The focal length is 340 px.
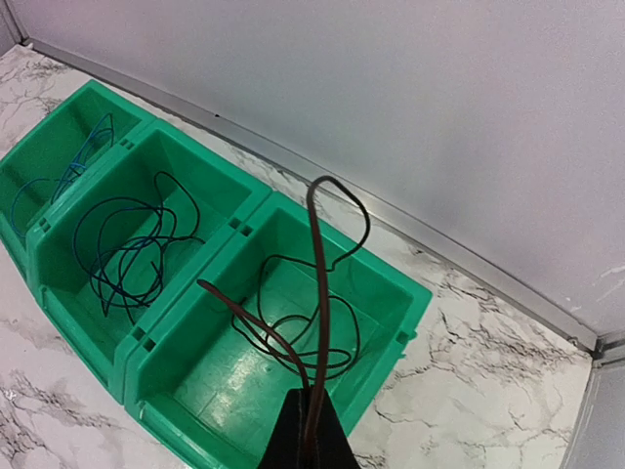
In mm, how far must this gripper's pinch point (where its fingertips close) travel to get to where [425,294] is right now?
122

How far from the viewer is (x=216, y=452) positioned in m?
0.180

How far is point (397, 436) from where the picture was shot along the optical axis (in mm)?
219

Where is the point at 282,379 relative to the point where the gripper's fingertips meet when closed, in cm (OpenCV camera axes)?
(-1.7, 5.8, 14.1)

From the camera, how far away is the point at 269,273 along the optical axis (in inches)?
10.69

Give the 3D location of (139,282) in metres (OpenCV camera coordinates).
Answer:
(-0.140, 0.043, 0.260)

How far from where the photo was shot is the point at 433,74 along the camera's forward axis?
0.193 m

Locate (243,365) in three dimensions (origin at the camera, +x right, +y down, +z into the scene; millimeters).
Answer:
(-46, 100, 237)

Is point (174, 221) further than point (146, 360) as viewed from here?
Yes

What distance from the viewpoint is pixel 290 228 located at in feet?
0.727

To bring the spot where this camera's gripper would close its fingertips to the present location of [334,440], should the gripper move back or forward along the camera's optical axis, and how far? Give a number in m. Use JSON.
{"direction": "back", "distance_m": 0.028}

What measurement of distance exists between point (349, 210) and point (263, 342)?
5.61 inches

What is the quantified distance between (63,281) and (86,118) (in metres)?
0.171

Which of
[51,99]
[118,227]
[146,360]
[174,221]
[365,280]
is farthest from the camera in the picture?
[51,99]

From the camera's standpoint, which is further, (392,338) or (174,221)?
(174,221)

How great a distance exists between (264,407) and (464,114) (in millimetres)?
251

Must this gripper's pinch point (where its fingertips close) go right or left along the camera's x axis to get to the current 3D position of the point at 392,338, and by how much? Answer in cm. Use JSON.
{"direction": "right", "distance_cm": 4.8}

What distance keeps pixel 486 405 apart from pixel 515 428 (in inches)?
1.57

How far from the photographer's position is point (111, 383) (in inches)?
7.17

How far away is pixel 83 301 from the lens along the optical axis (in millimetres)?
246

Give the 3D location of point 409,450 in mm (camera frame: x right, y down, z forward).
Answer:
(81, 168, 214)

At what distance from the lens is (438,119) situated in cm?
21.7

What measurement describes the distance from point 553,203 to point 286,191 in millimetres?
233

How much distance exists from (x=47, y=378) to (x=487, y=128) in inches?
15.79

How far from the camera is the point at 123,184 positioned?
0.781 ft

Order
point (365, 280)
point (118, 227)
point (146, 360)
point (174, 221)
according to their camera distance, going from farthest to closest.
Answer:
point (174, 221)
point (118, 227)
point (365, 280)
point (146, 360)
